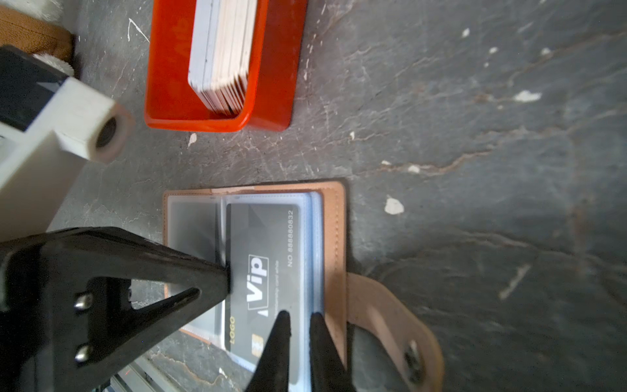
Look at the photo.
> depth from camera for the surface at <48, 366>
3.3 inches
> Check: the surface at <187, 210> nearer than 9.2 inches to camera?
yes
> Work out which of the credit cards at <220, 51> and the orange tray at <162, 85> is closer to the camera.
the credit cards
